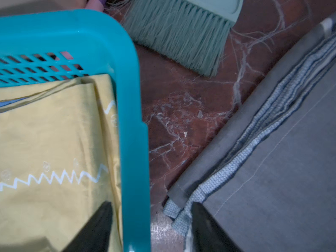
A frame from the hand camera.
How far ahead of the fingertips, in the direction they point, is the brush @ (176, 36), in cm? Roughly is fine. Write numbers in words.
fourteen centimetres
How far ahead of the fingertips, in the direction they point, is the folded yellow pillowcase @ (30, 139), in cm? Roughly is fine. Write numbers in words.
six centimetres
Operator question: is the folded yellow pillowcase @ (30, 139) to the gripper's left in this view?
yes
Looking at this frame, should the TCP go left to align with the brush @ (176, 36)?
no
